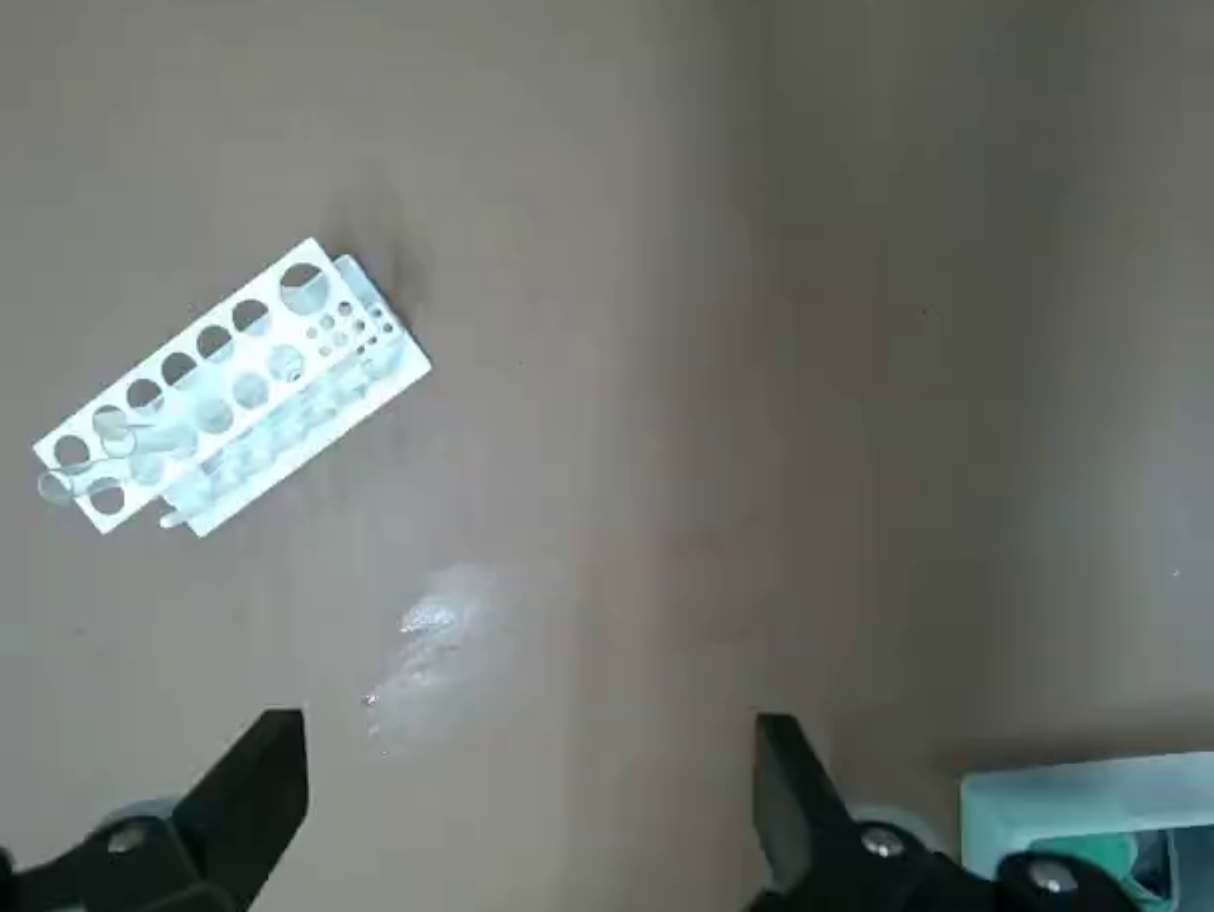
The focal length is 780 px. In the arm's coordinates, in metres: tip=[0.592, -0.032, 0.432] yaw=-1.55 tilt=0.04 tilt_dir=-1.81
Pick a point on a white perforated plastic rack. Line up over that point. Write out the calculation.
White perforated plastic rack: at (303, 351)
Where the gripper would land: (554, 463)
Offset right in the image: about -0.151 m
Offset up in the image: about 0.082 m
Image right, in the arm's axes = (cos(yaw), sin(yaw)) = (cos(-1.55), sin(-1.55)) = (0.021, -1.000)
Image up, in the arm's axes = (-sin(yaw), cos(yaw)) = (1.000, 0.021)
Move = offset right * image right + offset up * image up = -0.151 * (0.021, -1.000) + 0.082 * (1.000, 0.021) = (0.079, 0.153) m
Goal = tip + move = (0.592, -0.032) + (0.079, 0.153) = (0.671, 0.121) m
Distance to move = sqrt(0.079^2 + 0.153^2) = 0.172 m
Lined up to begin with (within 0.02 m)? 0.172 >= 0.02, so no
